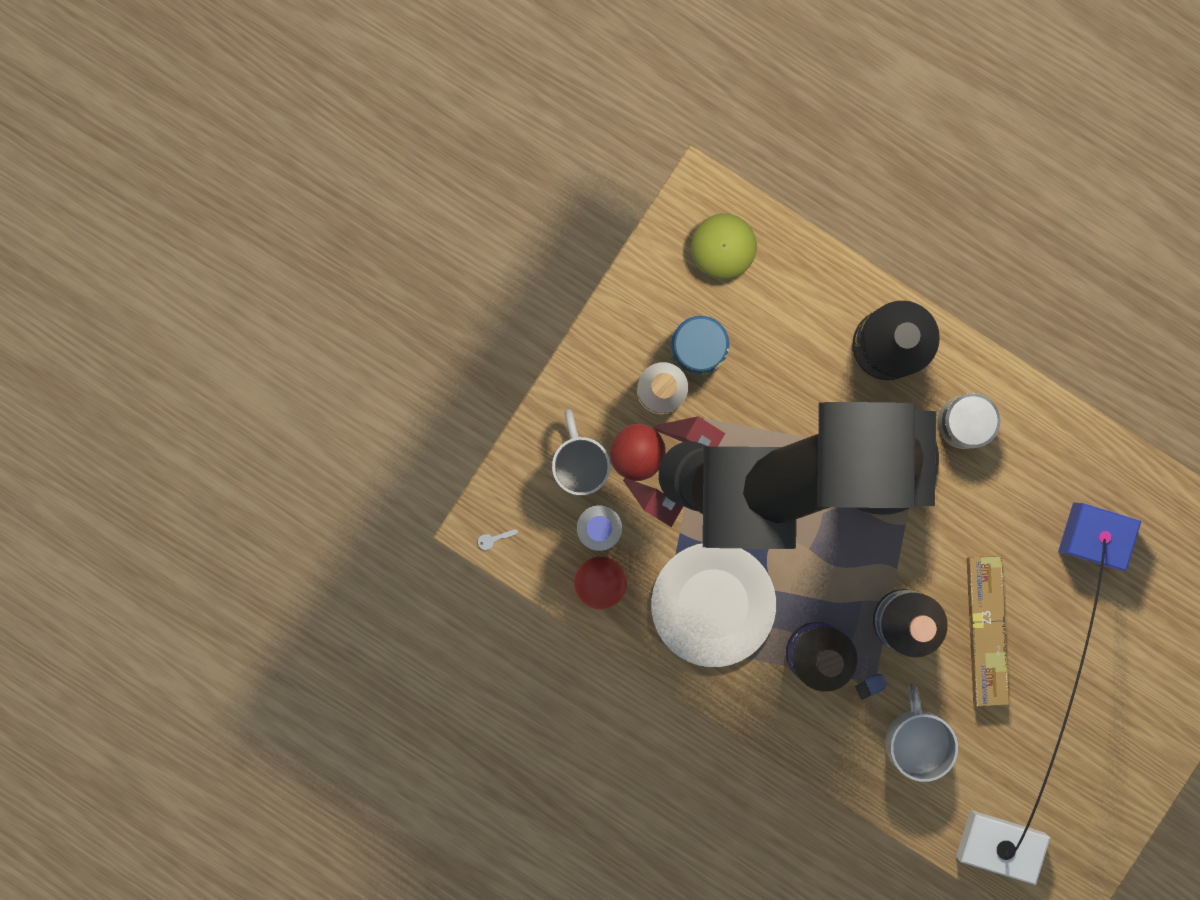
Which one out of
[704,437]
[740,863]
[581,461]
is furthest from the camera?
[740,863]

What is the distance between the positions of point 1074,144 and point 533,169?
0.751m

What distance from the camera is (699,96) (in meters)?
5.572

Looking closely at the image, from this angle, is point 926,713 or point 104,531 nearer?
point 926,713

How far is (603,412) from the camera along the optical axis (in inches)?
194.37

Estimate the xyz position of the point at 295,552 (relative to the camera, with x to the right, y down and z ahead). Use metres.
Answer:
(-0.422, 0.142, 5.567)

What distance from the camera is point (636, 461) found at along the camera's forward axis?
4721mm

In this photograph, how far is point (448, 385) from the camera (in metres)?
5.569

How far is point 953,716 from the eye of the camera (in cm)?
493.4

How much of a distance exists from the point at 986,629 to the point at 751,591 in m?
0.291

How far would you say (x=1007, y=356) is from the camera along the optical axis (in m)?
4.938

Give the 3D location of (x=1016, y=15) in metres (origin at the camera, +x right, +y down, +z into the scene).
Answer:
(0.578, -0.603, 5.573)

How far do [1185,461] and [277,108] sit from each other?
4.433ft

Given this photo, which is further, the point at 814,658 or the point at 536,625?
the point at 536,625

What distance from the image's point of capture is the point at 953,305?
219.30 inches

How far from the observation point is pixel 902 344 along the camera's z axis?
4.627 m

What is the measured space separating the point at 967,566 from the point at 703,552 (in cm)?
32.5
